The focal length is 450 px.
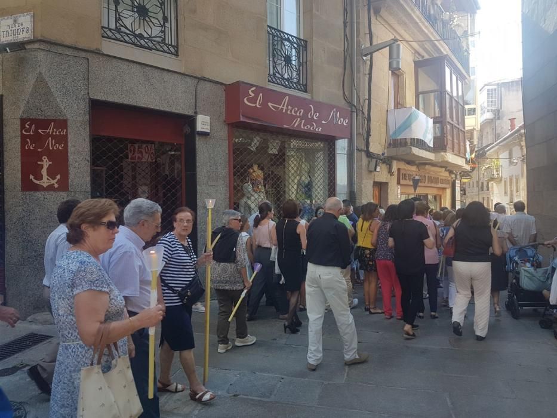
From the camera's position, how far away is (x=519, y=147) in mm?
28219

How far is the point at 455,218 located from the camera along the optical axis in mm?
7363

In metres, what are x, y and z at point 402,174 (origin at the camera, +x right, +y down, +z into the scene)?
(4.04, -1.12, 14.59)

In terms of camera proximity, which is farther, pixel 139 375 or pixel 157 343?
pixel 157 343

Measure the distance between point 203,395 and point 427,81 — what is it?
15836mm

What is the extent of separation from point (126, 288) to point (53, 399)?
2.43 ft

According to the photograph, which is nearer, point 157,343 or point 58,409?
point 58,409

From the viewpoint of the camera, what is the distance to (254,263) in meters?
6.89

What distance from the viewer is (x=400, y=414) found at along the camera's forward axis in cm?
365

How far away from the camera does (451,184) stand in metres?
21.0

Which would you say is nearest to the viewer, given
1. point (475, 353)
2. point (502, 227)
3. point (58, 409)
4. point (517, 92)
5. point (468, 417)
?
point (58, 409)

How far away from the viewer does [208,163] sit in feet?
25.3

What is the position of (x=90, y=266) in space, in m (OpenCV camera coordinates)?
(-0.90, 0.28, 2.16)

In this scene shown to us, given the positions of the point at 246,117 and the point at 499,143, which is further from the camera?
the point at 499,143

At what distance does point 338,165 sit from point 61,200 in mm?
6532

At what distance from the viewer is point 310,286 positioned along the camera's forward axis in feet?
15.5

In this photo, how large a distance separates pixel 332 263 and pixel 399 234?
149cm

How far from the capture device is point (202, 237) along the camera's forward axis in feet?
25.1

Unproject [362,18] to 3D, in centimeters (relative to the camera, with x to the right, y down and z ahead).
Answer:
(222, -504, 1189)

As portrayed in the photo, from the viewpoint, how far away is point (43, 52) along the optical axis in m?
5.70

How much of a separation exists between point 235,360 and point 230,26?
5.86 meters

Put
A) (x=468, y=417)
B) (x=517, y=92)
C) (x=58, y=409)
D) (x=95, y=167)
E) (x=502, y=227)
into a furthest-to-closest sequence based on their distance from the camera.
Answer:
1. (x=517, y=92)
2. (x=502, y=227)
3. (x=95, y=167)
4. (x=468, y=417)
5. (x=58, y=409)

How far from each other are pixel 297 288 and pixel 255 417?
92.7 inches
